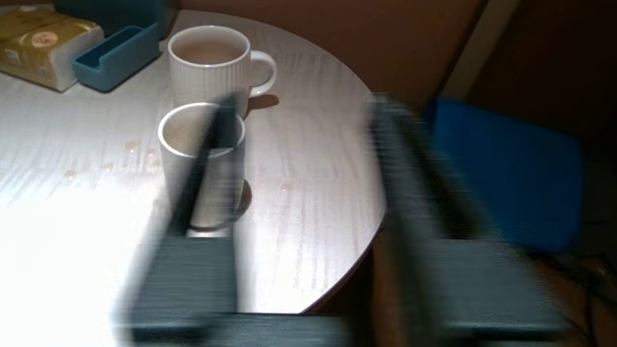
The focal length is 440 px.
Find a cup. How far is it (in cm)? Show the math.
Location: (211, 52)
Edges: (169, 61), (276, 78)
Size in the image = sqrt((276 - 169)^2 + (78 - 61)^2) = 108 px
True size: about 13.2 cm
Distance = focal length * true size / size in the image = 440 * 13.2 / 108 = 53.8 cm
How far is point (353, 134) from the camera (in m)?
0.531
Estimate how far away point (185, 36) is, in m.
0.521
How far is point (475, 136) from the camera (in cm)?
81.0
